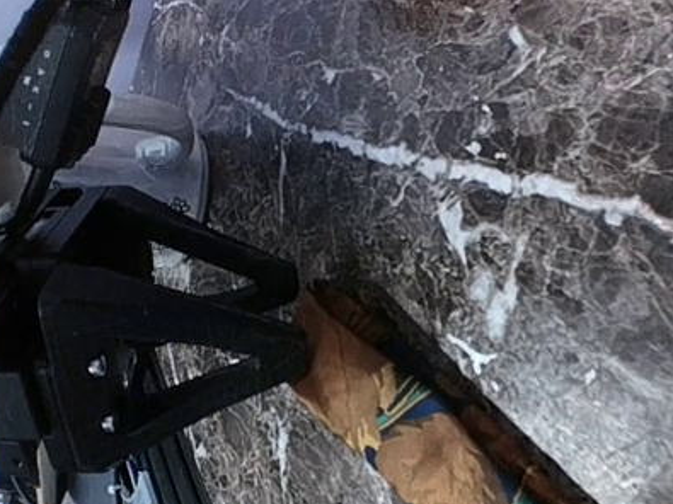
Prompt: Farther one, the spot at pixel (235,280) or the spot at pixel (517,433)?
Response: The farther one is the spot at pixel (235,280).

Prompt: In this image, which is closer: the spot at pixel (460,29) or the spot at pixel (529,409)?
Response: The spot at pixel (529,409) is the nearer one.

Prompt: How far away does the spot at pixel (644,266) sit from the point where this was shot? (Unit: millimetres) No need to be exact.
Response: Around 112 mm.

Prompt: Which of the two, the spot at pixel (372,368) or the spot at pixel (636,419), is further from the camera?
Response: The spot at pixel (372,368), I'd say.

Prompt: What's the spatial distance between the spot at pixel (644,266) and the spot at pixel (517,433)? (Unit: millimetres) No need to be exact.
Response: That's roughly 52 mm.

Prompt: How far is the spot at pixel (372,368) located from the spot at pixel (235,280)? (Unit: millimetres) No need to be exact.
Response: Around 131 mm.

